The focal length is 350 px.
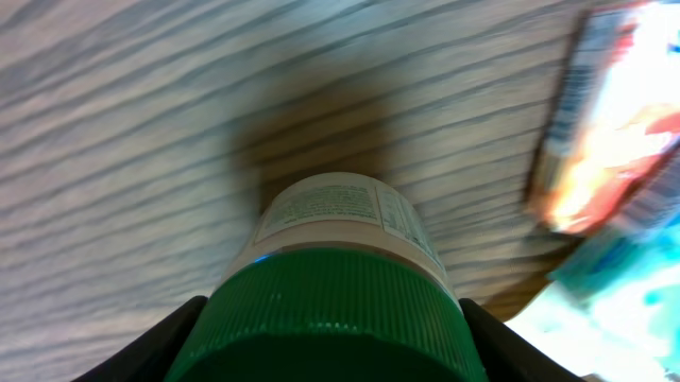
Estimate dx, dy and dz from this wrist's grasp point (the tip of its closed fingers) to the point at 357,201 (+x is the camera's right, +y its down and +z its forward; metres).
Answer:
(0.006, -0.031, 0.007)

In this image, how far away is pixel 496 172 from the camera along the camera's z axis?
134mm

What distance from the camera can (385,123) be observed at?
0.415ft

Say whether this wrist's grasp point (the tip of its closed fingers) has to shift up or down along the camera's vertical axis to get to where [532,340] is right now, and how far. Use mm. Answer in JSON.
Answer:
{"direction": "down", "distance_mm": 34}

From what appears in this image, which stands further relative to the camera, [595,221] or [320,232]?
[595,221]

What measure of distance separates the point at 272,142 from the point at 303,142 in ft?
0.037

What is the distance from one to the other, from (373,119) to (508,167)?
5.6cm

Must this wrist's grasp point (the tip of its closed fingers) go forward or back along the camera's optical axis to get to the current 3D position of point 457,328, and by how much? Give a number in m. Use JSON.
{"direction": "back", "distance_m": 0.025}

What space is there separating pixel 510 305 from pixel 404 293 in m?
0.113

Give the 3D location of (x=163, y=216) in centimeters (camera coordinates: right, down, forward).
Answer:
(-6.8, 1.1, 13.5)

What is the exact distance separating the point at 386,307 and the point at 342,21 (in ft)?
0.308

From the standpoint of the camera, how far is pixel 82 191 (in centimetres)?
13.0

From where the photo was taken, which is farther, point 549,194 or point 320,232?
point 549,194

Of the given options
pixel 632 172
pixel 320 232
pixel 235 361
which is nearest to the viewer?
pixel 235 361

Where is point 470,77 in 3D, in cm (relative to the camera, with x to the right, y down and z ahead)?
(4.7, -4.0, 12.2)

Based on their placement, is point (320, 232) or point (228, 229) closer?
point (320, 232)

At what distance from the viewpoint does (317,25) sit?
0.115m

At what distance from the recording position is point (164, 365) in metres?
0.066

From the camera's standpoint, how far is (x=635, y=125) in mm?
110

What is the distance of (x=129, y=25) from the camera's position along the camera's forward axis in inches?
4.44

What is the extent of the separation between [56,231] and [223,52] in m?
0.098

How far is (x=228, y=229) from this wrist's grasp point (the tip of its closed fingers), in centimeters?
6.3

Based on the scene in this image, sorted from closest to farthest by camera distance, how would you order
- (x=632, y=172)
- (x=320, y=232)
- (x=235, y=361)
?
(x=235, y=361)
(x=320, y=232)
(x=632, y=172)

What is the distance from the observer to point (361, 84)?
0.122m

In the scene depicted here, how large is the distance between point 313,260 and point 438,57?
0.087m

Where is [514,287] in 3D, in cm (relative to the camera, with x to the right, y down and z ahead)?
(7.9, 4.3, 15.2)

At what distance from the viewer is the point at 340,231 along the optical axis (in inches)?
3.26
